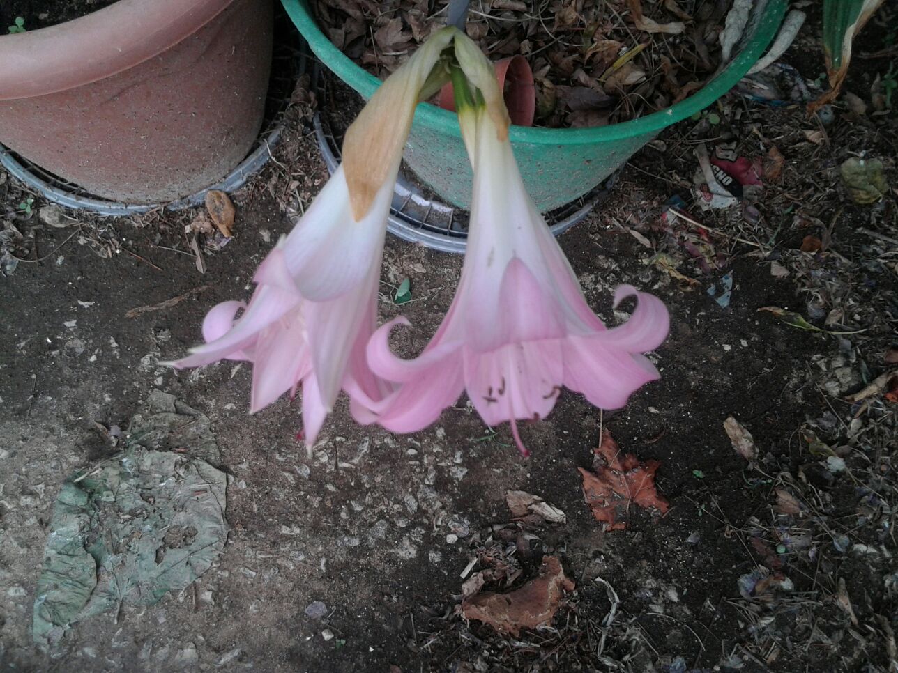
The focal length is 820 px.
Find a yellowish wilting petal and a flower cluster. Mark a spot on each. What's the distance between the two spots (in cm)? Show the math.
Yellowish wilting petal: at (388, 125), depth ~ 23.6 cm
Flower cluster: at (486, 314), depth ~ 22.1 cm
Difference in the image plane ~ 6.1 cm
Depth difference = 23.6 - 22.1 = 1.5 cm
Total distance = sqrt(difference in the image plane**2 + depth difference**2) = sqrt(6.1**2 + 1.5**2) = 6.3 cm
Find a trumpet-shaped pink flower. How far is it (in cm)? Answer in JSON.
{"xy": [326, 268], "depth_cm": 23.2}
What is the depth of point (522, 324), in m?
0.212
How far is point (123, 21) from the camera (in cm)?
34.6
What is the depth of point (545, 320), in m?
0.212
